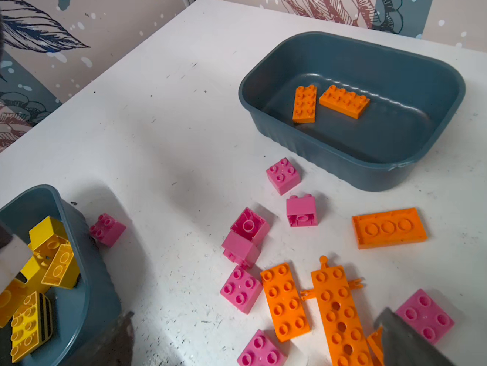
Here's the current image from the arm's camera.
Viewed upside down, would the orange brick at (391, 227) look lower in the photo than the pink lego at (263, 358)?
Yes
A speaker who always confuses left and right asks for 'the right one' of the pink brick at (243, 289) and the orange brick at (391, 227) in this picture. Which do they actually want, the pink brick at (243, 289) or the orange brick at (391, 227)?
The pink brick
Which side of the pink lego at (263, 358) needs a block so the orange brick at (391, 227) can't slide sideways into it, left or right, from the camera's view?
Right
